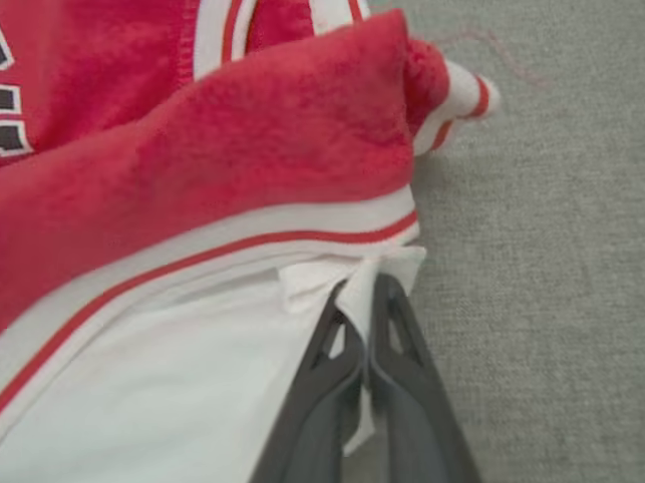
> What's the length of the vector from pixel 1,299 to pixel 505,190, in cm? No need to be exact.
13 cm
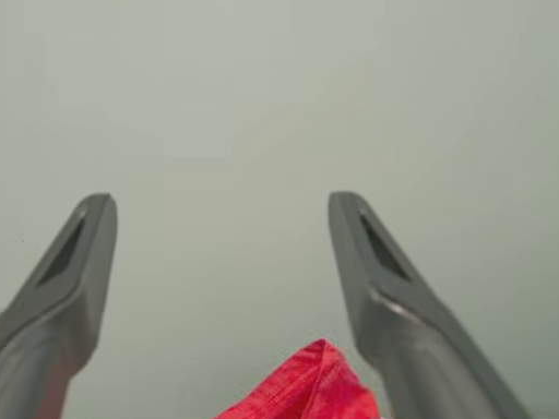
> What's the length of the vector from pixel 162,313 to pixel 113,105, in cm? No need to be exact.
29 cm
